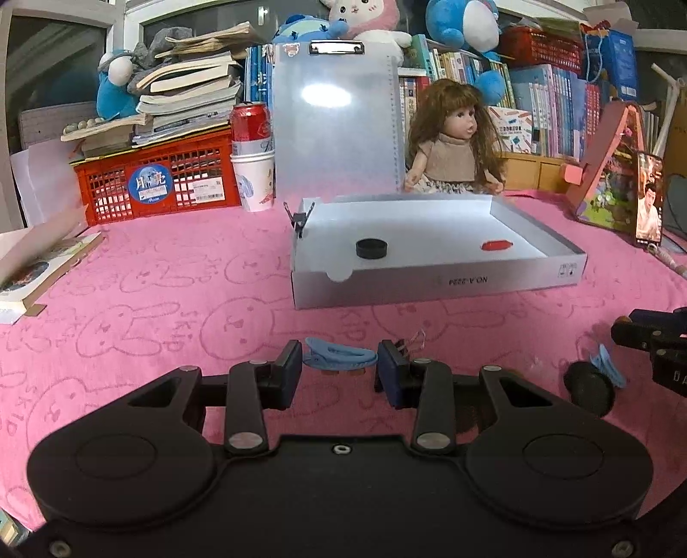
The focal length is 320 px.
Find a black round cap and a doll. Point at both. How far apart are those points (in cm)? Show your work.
Black round cap: pixel (368, 249), depth: about 33.4 cm
Doll: pixel (451, 138), depth: about 50.0 cm
Difference in the image plane: about 26.3 cm
Depth difference = 50.0 - 33.4 = 16.6 cm
Total distance = sqrt(difference in the image plane^2 + depth difference^2) = sqrt(26.3^2 + 16.6^2) = 31.1 cm
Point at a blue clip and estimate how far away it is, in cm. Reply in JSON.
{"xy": [325, 355], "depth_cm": 15.8}
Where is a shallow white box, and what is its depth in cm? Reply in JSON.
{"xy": [435, 235], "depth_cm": 39.0}
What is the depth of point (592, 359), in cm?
18.4
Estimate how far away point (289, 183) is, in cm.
52.3
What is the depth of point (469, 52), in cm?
54.6
